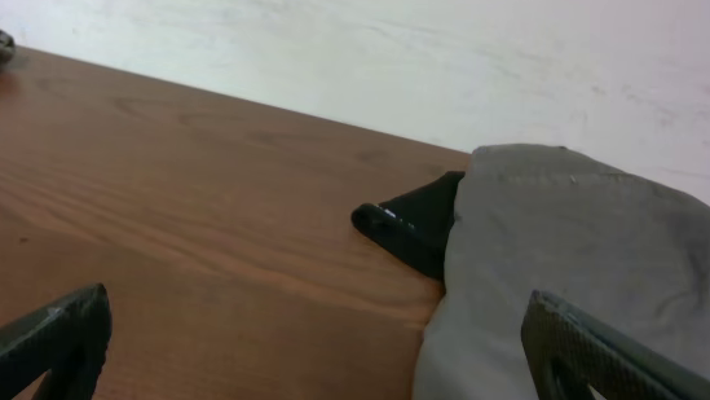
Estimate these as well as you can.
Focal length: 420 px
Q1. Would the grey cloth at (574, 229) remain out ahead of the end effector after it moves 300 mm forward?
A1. No.

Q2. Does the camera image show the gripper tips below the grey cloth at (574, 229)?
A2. Yes.

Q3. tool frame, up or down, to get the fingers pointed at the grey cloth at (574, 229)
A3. Down.

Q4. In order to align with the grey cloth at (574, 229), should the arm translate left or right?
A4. Right.

